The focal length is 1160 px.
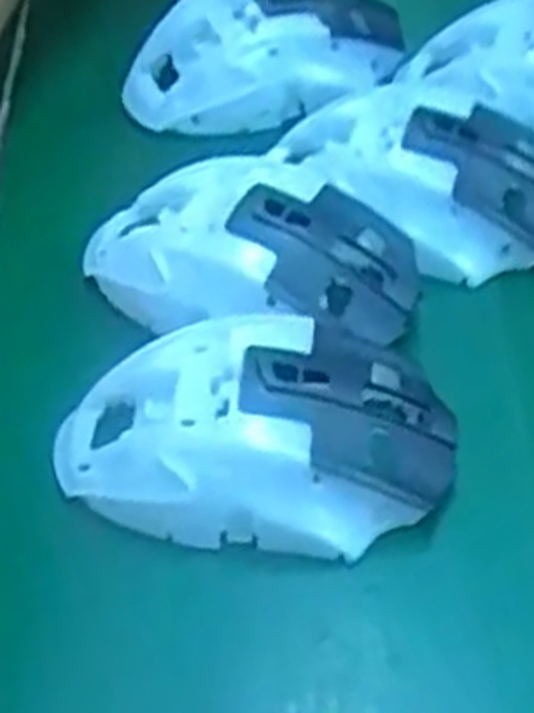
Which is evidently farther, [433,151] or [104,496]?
[433,151]

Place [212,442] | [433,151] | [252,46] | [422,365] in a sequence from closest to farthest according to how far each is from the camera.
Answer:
[212,442], [422,365], [433,151], [252,46]

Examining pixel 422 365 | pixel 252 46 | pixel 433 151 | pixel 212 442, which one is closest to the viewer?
pixel 212 442

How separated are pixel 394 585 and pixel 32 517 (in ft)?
0.377

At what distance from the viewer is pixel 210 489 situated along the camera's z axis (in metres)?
0.323

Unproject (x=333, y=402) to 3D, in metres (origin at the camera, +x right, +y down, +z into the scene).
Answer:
(0.019, 0.013, 0.330)

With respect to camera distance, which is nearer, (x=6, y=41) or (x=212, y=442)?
(x=212, y=442)

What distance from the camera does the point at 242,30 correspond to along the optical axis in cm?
46.2

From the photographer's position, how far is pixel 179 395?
1.108ft

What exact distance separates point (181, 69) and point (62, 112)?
6.0cm

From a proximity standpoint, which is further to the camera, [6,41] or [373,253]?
[6,41]

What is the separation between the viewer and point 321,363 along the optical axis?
341 millimetres

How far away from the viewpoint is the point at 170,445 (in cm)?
32.5

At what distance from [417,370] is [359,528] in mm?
61

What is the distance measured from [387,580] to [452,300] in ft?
0.355

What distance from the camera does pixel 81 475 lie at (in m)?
0.341

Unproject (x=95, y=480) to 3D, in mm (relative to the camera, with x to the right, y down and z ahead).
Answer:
(-50, 36, 338)

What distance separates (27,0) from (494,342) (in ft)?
0.830

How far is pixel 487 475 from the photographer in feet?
1.106

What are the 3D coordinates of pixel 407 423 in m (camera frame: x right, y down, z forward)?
(0.041, 0.019, 0.337)

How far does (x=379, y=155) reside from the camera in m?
0.408

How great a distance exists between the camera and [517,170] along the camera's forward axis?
40.9 cm

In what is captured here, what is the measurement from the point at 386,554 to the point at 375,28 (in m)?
0.250
